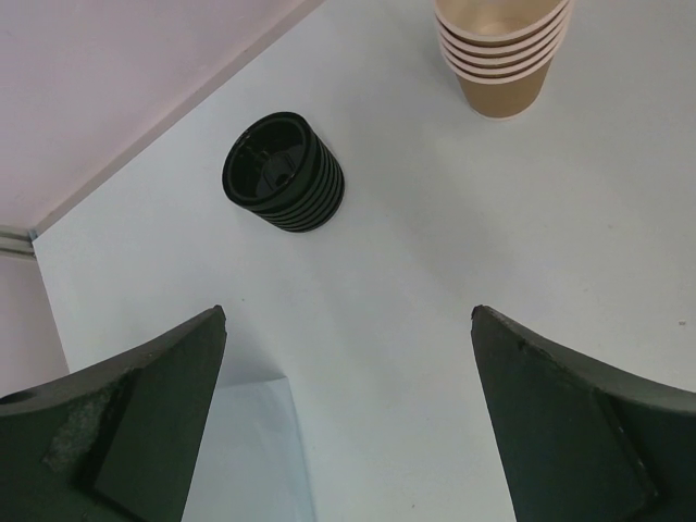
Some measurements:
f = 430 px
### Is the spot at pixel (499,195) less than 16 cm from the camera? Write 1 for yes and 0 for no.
0

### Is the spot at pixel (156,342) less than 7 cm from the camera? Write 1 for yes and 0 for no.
0

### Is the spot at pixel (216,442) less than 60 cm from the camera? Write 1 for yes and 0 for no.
1

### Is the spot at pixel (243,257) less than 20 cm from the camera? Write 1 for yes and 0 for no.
0

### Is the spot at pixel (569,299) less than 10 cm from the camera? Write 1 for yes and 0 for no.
0

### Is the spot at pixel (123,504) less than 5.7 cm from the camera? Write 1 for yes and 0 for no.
0

